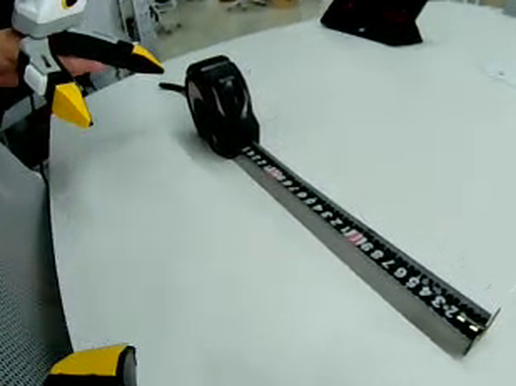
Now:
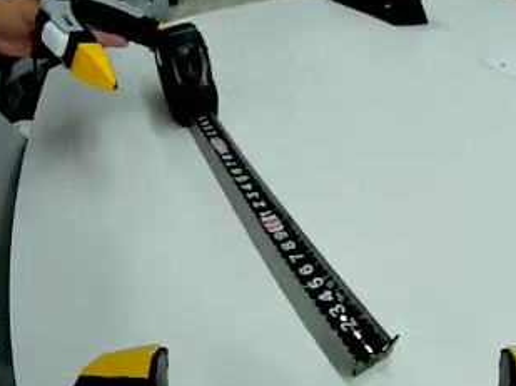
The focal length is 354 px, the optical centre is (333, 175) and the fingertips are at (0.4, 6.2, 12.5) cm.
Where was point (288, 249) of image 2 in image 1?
[377, 258]
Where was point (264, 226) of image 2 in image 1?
[350, 240]
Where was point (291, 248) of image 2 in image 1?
[380, 256]
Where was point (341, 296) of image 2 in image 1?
[438, 289]
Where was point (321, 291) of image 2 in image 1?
[420, 288]
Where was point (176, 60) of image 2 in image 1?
[218, 93]
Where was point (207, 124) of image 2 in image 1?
[254, 154]
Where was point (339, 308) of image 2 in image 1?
[441, 301]
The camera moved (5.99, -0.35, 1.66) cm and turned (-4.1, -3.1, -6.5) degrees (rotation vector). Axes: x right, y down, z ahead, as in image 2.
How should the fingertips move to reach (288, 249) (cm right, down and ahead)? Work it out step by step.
Same point in image 1: (377, 258)
Lens distortion: small
With the camera's turn undone = (377, 258) rotated by (4.1, 3.1, 6.5) degrees = (388, 238)
Parallax in x = 388 - 288 = 100 px
Pixels from centre = 388 - 333 = 55 px
Depth = (focal length · move right - pixels from centre · move ahead) / parallax = (354 · 5.99 - 55 · 1.66) / 100 = (2120.46 - 91.3) / 100 = 2029.16 / 100 = 20.3 cm
Right of the camera ≈ -2.7 cm
Down from the camera ≈ 4.4 cm
Offset = (right, down, depth) - fingertips = (-2.7, 4.4, 20.3) - (0.4, 6.2, 12.5) = (-3.1, -1.8, 7.8) cm
Would closing now pinch that exact spot? no
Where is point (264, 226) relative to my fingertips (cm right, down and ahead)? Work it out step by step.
Same point in image 1: (350, 240)
Lens distortion: small
With the camera's turn undone = (350, 240) rotated by (4.1, 3.1, 6.5) degrees = (363, 217)
Parallax in x = 363 - 264 = 99 px
Pixels from centre = 363 - 333 = 30 px
Depth = (focal length · move right - pixels from centre · move ahead) / parallax = (354 · 5.99 - 30 · 1.66) / 99 = (2120.46 - 49.8) / 99 = 2070.66 / 99 = 20.9 cm
Right of the camera ≈ -4.2 cm
Down from the camera ≈ 3.1 cm
Offset = (right, down, depth) - fingertips = (-4.2, 3.1, 20.9) - (0.4, 6.2, 12.5) = (-4.6, -3.1, 8.4) cm
Would closing now pinch that exact spot? no
